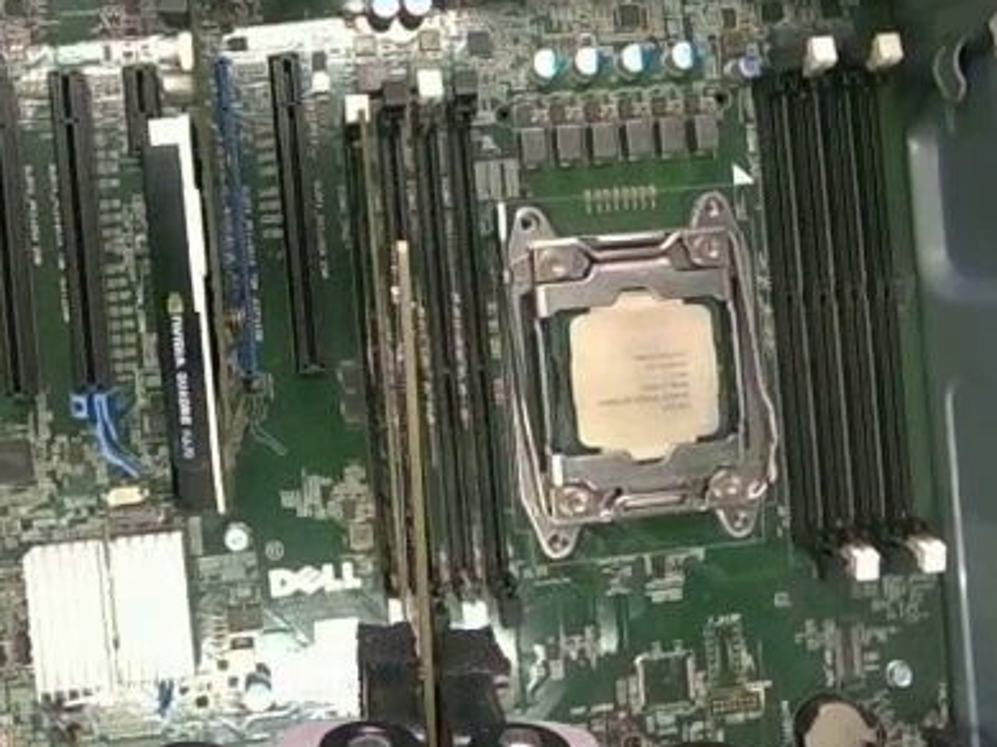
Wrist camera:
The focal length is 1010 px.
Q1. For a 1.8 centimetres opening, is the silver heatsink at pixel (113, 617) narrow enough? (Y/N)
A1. N

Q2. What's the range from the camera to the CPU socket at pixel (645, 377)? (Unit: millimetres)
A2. 293 millimetres

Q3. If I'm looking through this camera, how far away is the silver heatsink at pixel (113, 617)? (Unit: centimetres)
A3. 27.9 centimetres

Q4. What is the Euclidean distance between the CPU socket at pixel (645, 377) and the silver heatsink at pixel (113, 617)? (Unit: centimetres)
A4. 16.5 centimetres

